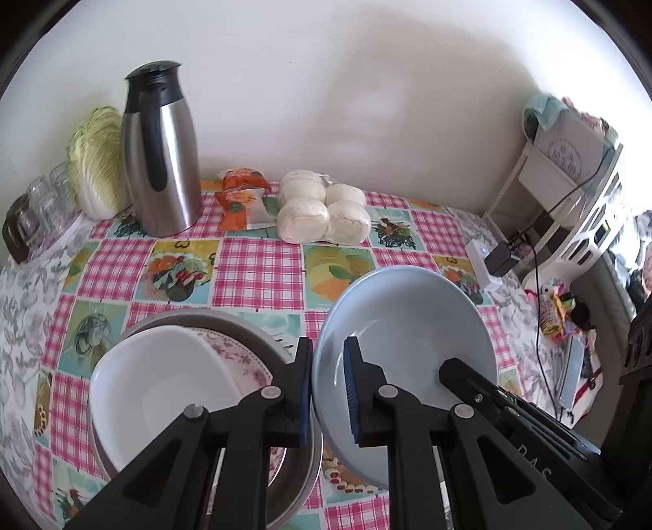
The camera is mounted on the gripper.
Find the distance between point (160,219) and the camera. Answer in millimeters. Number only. 325
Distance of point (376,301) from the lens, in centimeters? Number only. 13.5
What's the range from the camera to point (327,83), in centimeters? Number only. 36.2
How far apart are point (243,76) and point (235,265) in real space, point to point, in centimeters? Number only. 34.9
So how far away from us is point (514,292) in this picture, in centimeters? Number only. 45.2
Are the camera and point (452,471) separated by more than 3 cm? Yep
